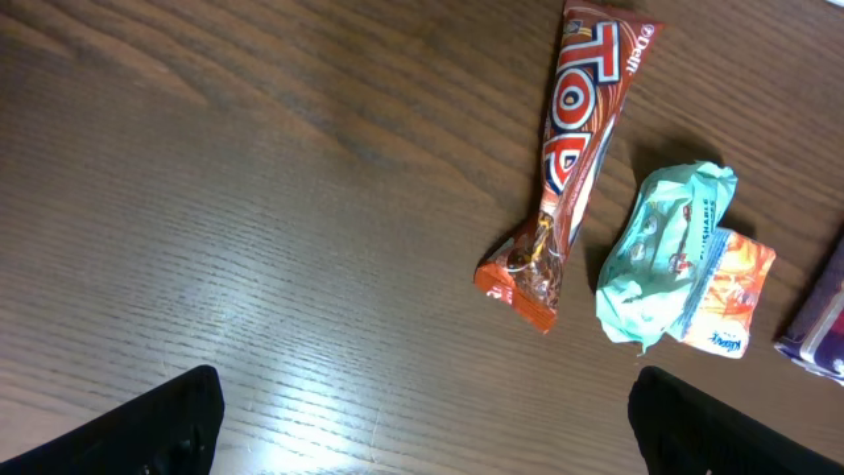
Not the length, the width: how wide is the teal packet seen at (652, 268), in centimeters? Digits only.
4.8

